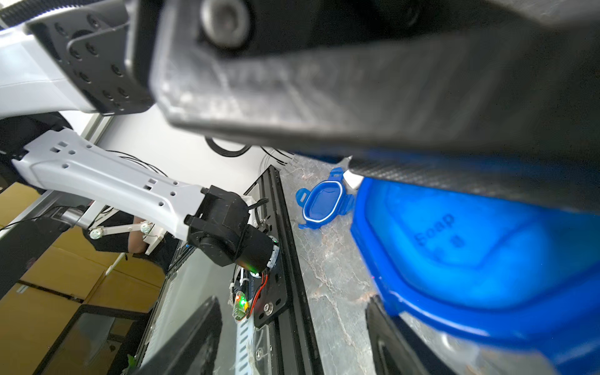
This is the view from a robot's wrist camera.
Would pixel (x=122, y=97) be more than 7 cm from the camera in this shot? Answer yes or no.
yes
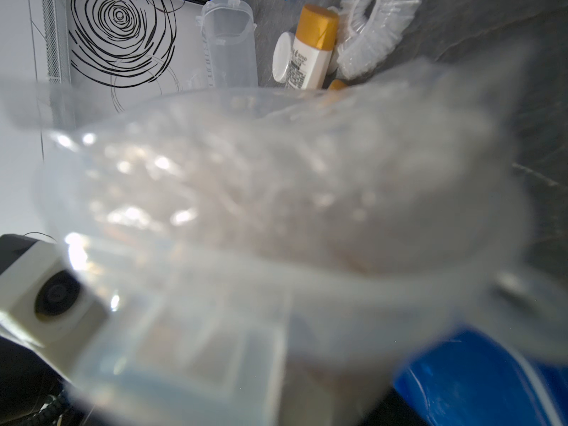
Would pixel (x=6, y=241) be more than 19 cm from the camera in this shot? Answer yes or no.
no
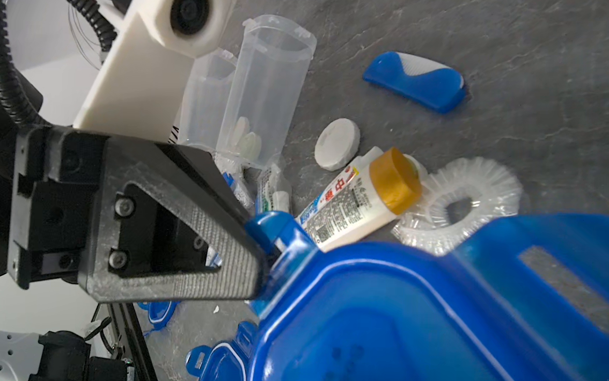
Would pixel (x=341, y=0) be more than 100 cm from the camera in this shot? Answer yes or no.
no
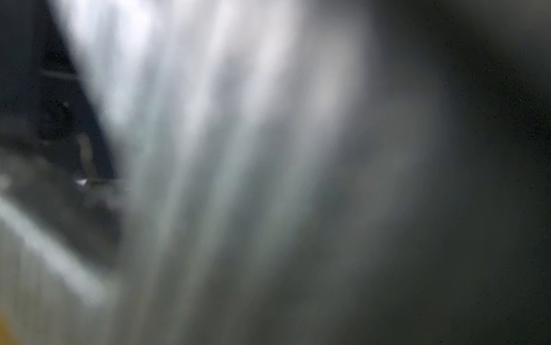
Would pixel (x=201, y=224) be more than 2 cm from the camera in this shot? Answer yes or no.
yes
